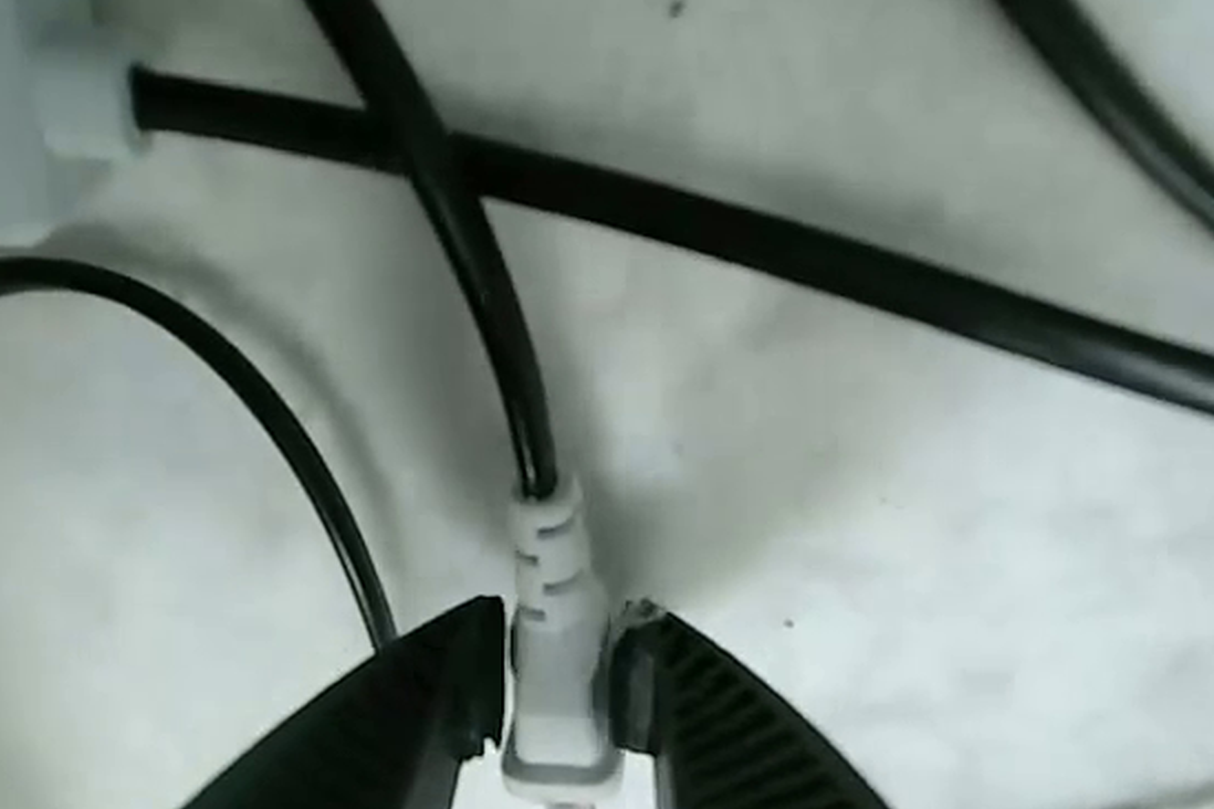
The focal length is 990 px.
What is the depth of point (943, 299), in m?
0.09
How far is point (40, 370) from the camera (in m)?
0.13
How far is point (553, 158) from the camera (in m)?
0.09
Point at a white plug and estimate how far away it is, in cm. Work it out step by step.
Position in the image: (562, 761)
Endpoints: (514, 660), (607, 660)
Span in the image = 607 − 514 = 93 px
True span ≈ 1.1 cm
Depth = focal length × true span ÷ span in the image = 990 × 1.1 ÷ 93 = 11.7 cm
